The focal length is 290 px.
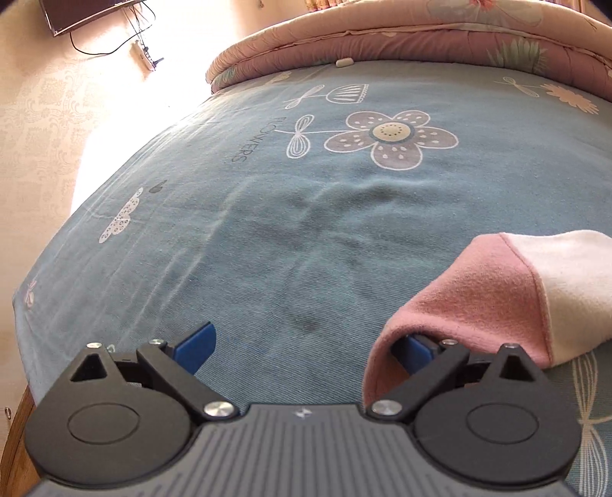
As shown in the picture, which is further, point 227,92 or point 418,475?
point 227,92

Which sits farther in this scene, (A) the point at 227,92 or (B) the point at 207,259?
(A) the point at 227,92

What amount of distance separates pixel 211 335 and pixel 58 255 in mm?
571

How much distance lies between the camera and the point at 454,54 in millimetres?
493

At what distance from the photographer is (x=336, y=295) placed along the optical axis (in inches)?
8.29

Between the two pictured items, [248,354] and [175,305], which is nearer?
[248,354]

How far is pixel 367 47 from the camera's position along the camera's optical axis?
599 millimetres

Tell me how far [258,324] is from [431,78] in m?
0.56

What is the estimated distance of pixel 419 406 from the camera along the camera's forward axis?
62mm

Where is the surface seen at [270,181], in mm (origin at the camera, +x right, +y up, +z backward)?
(-38, 91, -330)

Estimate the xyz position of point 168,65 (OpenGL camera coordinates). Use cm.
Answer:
(-71.7, 103.2, -114.5)

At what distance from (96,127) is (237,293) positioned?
1.30 m

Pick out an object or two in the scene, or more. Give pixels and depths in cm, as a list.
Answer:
- sleeve (497, 298): 11.6 cm

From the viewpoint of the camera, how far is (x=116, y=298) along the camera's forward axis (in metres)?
0.29

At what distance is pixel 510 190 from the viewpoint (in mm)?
222

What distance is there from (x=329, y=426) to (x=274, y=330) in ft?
0.52

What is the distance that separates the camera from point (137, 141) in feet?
3.77

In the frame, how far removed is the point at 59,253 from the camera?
0.45 meters
